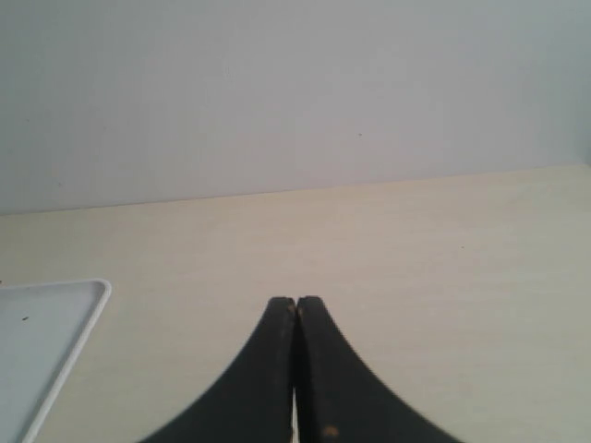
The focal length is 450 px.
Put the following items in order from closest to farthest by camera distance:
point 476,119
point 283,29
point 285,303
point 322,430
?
point 322,430 < point 285,303 < point 283,29 < point 476,119

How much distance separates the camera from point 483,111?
0.63 m

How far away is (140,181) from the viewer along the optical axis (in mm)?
675

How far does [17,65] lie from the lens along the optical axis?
588 millimetres

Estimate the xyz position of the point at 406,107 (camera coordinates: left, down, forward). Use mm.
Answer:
(-154, -132, 623)

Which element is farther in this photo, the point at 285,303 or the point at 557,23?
the point at 557,23

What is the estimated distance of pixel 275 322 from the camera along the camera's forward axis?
0.10m

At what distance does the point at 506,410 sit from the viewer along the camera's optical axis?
1.115ft

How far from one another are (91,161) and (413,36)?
1.546 ft

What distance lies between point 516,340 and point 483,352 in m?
0.04

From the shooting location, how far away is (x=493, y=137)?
648 millimetres

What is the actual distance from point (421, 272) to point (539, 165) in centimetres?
32.0

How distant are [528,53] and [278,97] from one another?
326 millimetres

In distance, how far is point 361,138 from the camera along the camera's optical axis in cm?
64.5

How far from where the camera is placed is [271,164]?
664 millimetres

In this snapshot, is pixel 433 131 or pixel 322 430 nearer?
pixel 322 430

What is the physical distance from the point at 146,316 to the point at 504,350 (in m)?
0.34

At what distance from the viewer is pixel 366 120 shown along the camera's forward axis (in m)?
0.63

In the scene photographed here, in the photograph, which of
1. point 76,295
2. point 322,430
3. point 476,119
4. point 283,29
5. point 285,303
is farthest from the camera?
point 476,119

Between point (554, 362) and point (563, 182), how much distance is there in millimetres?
366

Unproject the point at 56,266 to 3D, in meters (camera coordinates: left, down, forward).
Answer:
(0.286, 0.075, 0.554)

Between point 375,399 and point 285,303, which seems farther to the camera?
point 285,303

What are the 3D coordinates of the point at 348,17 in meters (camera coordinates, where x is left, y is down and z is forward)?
(-0.067, -0.230, 0.563)
